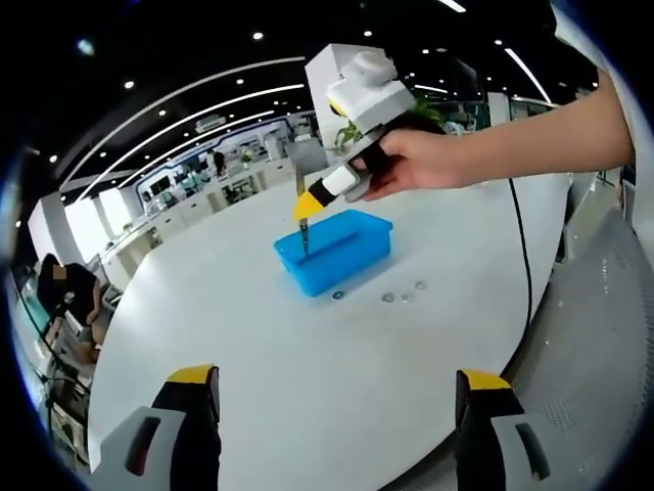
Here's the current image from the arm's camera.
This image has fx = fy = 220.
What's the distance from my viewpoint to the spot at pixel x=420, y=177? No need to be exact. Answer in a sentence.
In camera coordinates, the spot at pixel x=420, y=177 has a depth of 0.20 m.
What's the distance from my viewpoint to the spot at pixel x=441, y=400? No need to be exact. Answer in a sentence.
In camera coordinates, the spot at pixel x=441, y=400 has a depth of 0.15 m.
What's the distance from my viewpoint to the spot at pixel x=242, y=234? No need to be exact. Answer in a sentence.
In camera coordinates, the spot at pixel x=242, y=234 has a depth of 0.59 m.
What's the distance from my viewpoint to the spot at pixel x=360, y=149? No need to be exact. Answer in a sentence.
In camera coordinates, the spot at pixel x=360, y=149 has a depth of 0.17 m.
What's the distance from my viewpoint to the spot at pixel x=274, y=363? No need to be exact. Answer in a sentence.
In camera coordinates, the spot at pixel x=274, y=363 has a depth of 0.23 m.
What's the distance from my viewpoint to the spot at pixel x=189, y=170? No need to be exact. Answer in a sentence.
In camera coordinates, the spot at pixel x=189, y=170 has a depth of 3.60 m.
